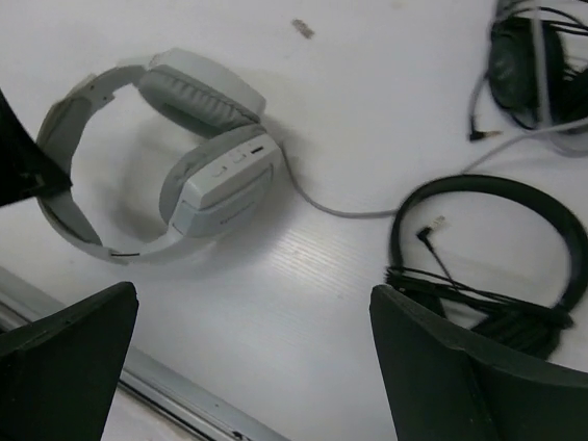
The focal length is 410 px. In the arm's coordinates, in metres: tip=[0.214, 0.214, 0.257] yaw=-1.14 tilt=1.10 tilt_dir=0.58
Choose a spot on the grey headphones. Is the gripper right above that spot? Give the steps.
Grey headphones: pixel (212, 191)
Going straight down, the gripper lands at: (337, 314)
Error right in the picture ~ -0.075 m
Error up in the picture ~ 0.087 m
Picture right, in the arm's axes = (cos(yaw), sin(yaw)) = (cos(-1.14), sin(-1.14)) = (0.418, -0.909)
Picture up, in the arm's axes = (-sin(yaw), cos(yaw)) = (0.909, 0.418)
Move = error right * picture right + error up * picture up = -0.075 * (0.418, -0.909) + 0.087 * (0.909, 0.418) = (0.048, 0.105) m
Goal = tip + move = (0.214, 0.214) + (0.048, 0.105) = (0.262, 0.319) m
Length of the move = sqrt(0.048**2 + 0.105**2) = 0.115 m
Lined up (within 0.02 m)? 0.115 >= 0.02, so no
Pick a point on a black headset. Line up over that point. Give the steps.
Black headset: pixel (527, 327)
Going straight down, the gripper lands at: (337, 314)
Error right in the picture ~ 0.139 m
Error up in the picture ~ -0.011 m
Picture right, in the arm's axes = (cos(yaw), sin(yaw)) = (cos(-1.14), sin(-1.14)) = (0.418, -0.909)
Picture up, in the arm's axes = (-sin(yaw), cos(yaw)) = (0.909, 0.418)
Move = error right * picture right + error up * picture up = 0.139 * (0.418, -0.909) + (-0.011) * (0.909, 0.418) = (0.048, -0.131) m
Goal = tip + move = (0.214, 0.214) + (0.048, -0.131) = (0.262, 0.083) m
Length of the move = sqrt(0.048**2 + (-0.131)**2) = 0.140 m
Already lined up (within 0.02 m)? 0.140 >= 0.02, so no
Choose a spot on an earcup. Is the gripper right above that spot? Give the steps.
Earcup: pixel (208, 152)
Going straight down, the gripper lands at: (337, 314)
Error right in the picture ~ -0.083 m
Error up in the picture ~ 0.123 m
Picture right, in the arm's axes = (cos(yaw), sin(yaw)) = (cos(-1.14), sin(-1.14)) = (0.418, -0.909)
Picture up, in the arm's axes = (-sin(yaw), cos(yaw)) = (0.909, 0.418)
Move = error right * picture right + error up * picture up = -0.083 * (0.418, -0.909) + 0.123 * (0.909, 0.418) = (0.077, 0.127) m
Goal = tip + move = (0.214, 0.214) + (0.077, 0.127) = (0.291, 0.341) m
Length of the move = sqrt(0.077**2 + 0.127**2) = 0.149 m
Lined up (within 0.02 m)? 0.149 >= 0.02, so no
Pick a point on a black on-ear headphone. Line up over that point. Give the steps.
Black on-ear headphone: pixel (511, 74)
Going straight down, the gripper lands at: (337, 314)
Error right in the picture ~ 0.154 m
Error up in the picture ~ 0.194 m
Picture right, in the arm's axes = (cos(yaw), sin(yaw)) = (cos(-1.14), sin(-1.14)) = (0.418, -0.909)
Picture up, in the arm's axes = (-sin(yaw), cos(yaw)) = (0.909, 0.418)
Move = error right * picture right + error up * picture up = 0.154 * (0.418, -0.909) + 0.194 * (0.909, 0.418) = (0.241, -0.059) m
Goal = tip + move = (0.214, 0.214) + (0.241, -0.059) = (0.455, 0.155) m
Length of the move = sqrt(0.241**2 + (-0.059)**2) = 0.248 m
Already lined up (within 0.02 m)? 0.248 >= 0.02, so no
